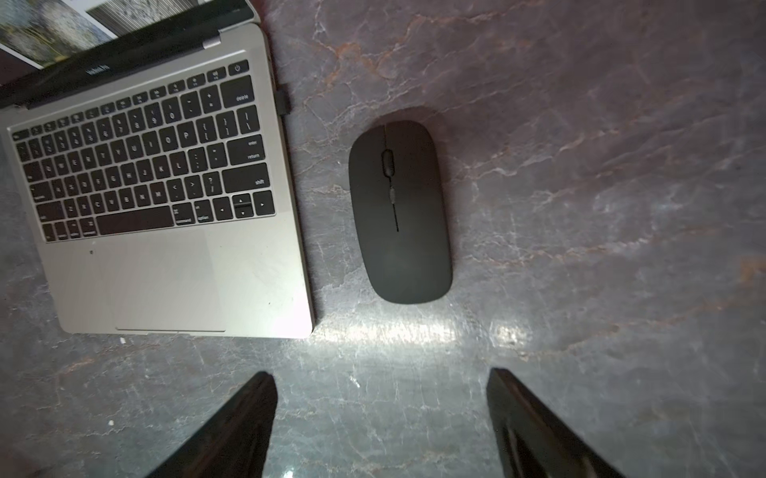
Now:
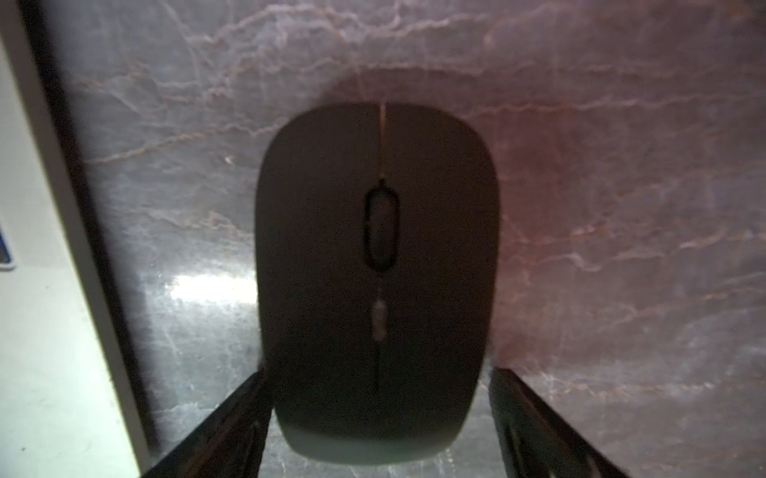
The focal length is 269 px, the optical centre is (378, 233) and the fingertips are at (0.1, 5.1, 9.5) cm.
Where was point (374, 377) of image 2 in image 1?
[395, 220]
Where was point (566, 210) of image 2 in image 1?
[483, 147]
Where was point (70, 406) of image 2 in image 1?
[287, 277]
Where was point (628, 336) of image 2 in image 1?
[556, 211]
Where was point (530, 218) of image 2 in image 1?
[466, 155]
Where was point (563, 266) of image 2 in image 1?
[494, 176]
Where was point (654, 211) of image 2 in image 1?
[532, 135]
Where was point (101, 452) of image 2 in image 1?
[296, 304]
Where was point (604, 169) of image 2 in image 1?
[495, 123]
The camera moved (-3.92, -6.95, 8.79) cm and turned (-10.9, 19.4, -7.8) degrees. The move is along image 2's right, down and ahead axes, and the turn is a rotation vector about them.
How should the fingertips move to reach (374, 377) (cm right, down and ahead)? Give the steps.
Same point in image 1: (395, 220)
Lens distortion: small
With the camera's turn undone = (395, 220) rotated by (10.9, -19.4, 7.8) degrees = (307, 162)
Disparity in y = 162 − 377 = -215 px
Pixels from centre = 162 − 233 = -71 px
Depth = (focal length × move down − pixels from centre × move ahead) ÷ disparity = (269 × (-6.95) − (-71) × 8.79) ÷ (-215) = (-1869.55 − (-624.09)) ÷ (-215) = -1245.46 ÷ (-215) = 5.8 cm
Right of the camera ≈ -0.1 cm
Down from the camera ≈ 2.9 cm
Offset = (right, down, depth) − fingertips = (-0.1, 2.9, 5.8) − (0.1, 5.1, 9.5) = (-0.2, -2.2, -3.7) cm
Between the fingers? no
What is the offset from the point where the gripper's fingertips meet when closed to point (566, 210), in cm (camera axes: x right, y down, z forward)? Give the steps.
Same point in image 1: (483, 147)
Lens distortion: small
With the camera's turn undone = (483, 147) rotated by (10.9, -19.4, 7.8) degrees = (405, 105)
Disparity in x = 405 − 566 = -161 px
Pixels from centre = 405 − 378 = 27 px
Depth = (focal length × move right − pixels from centre × move ahead) ÷ disparity = (269 × (-3.92) − 27 × 8.79) ÷ (-161) = (-1054.48 − 237.33) ÷ (-161) = -1291.81 ÷ (-161) = 8.0 cm
Right of the camera = (x − centre x) × depth ÷ focal length = (566 − 378) × 8.0 ÷ 269 = 5.6 cm
Down from the camera = (y − centre y) × depth ÷ focal length = (210 − 233) × 8.0 ÷ 269 = -0.7 cm
Offset = (right, down, depth) − fingertips = (5.6, -0.7, 8.0) − (0.1, 5.1, 9.5) = (5.5, -5.8, -1.5) cm
Between the fingers? no
